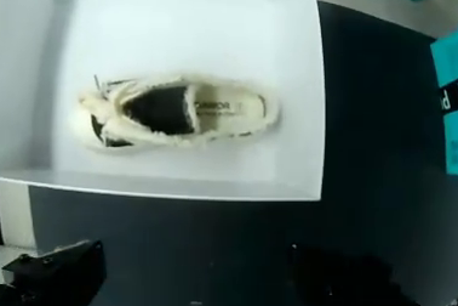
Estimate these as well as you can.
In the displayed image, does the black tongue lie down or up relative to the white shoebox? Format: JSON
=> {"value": "down"}
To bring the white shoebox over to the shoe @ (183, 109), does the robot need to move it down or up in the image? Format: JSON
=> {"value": "down"}
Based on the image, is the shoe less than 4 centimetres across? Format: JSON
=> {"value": false}
